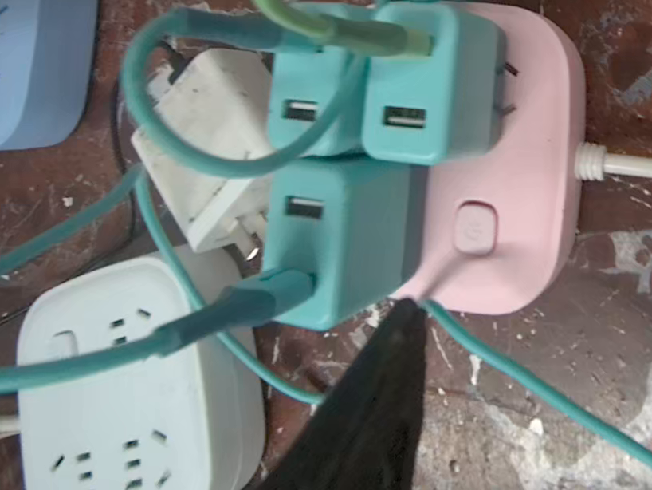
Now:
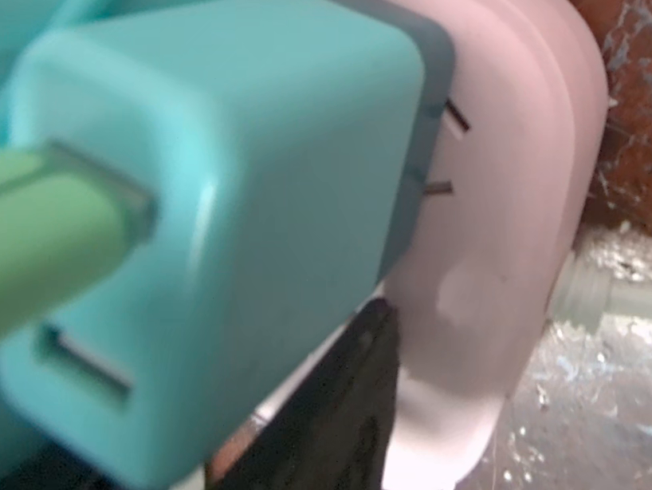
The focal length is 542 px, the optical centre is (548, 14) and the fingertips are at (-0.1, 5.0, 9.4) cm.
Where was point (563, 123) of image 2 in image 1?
[567, 65]
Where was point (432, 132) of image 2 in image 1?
[500, 80]
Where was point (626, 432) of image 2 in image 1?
[593, 276]
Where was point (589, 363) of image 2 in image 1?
[570, 237]
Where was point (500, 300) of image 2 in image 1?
[548, 155]
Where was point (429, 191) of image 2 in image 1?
[503, 112]
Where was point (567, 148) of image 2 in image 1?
[570, 79]
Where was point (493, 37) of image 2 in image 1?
[527, 23]
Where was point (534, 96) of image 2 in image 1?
[551, 50]
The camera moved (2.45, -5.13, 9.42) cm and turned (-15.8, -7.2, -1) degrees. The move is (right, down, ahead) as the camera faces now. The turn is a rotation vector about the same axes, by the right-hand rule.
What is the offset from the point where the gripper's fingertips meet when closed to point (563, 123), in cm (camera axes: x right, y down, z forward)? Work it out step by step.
Match in image 1: (567, 65)
Lens distortion: small
With the camera's turn undone = (567, 65) rotated by (15.8, 7.2, 1) degrees = (637, -85)
Disparity in y = -85 - 123 = -208 px
Pixels from centre = -85 - 14 = -99 px
Depth = (focal length × move down - pixels from centre × move ahead) / disparity = (542 × (-5.13) - (-99) × 9.42) / (-208) = (-2780.46 - (-932.58)) / (-208) = -1847.88 / (-208) = 8.9 cm
Right of the camera = (x - centre x) × depth / focal length = (563 - 548) × 8.9 / 542 = 0.2 cm
Down from the camera = (y - centre y) × depth / focal length = (123 - 14) × 8.9 / 542 = 1.8 cm
Offset = (right, down, depth) - fingertips = (0.2, 1.8, 8.9) - (-0.1, 5.0, 9.4) = (0.3, -3.2, -0.5) cm
Between the fingers? no
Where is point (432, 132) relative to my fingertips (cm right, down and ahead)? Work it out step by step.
Match in image 1: (500, 80)
Lens distortion: small
With the camera's turn undone = (500, 80) rotated by (15.8, 7.2, 1) degrees = (569, -71)
Disparity in y = -71 - 132 = -203 px
Pixels from centre = -71 - 14 = -85 px
Depth = (focal length × move down - pixels from centre × move ahead) / disparity = (542 × (-5.13) - (-85) × 9.42) / (-203) = (-2780.46 - (-800.7)) / (-203) = -1979.76 / (-203) = 9.8 cm
Right of the camera = (x - centre x) × depth / focal length = (432 - 548) × 9.8 / 542 = -2.1 cm
Down from the camera = (y - centre y) × depth / focal length = (132 - 14) × 9.8 / 542 = 2.1 cm
Offset = (right, down, depth) - fingertips = (-2.1, 2.1, 9.8) - (-0.1, 5.0, 9.4) = (-2.0, -2.9, 0.4) cm
Between the fingers? no
